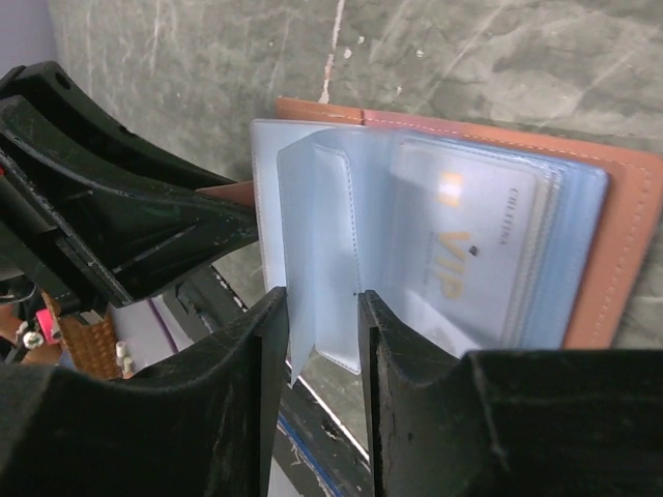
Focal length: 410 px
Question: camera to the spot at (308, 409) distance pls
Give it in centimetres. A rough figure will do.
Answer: about 28cm

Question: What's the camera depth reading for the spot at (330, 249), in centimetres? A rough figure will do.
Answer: about 17cm

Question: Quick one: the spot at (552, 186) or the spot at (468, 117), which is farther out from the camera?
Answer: the spot at (468, 117)

